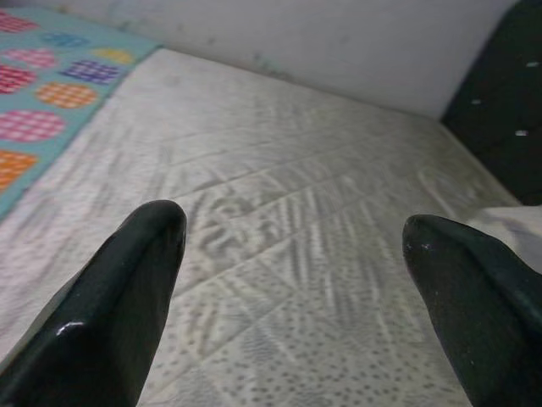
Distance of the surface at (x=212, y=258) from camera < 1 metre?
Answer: yes
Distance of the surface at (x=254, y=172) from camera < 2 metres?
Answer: yes
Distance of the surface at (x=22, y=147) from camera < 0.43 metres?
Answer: no
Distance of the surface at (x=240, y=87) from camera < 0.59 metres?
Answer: no
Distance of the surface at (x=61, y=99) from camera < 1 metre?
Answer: yes
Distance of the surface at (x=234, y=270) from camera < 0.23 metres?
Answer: no
